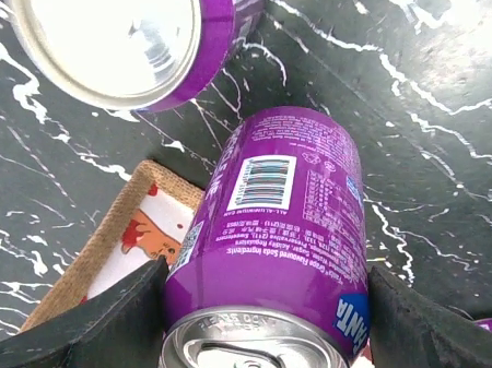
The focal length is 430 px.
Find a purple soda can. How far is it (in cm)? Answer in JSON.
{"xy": [266, 310], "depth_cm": 10.5}
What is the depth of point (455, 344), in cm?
7.7
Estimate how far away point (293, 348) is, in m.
0.113
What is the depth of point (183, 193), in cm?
26.9
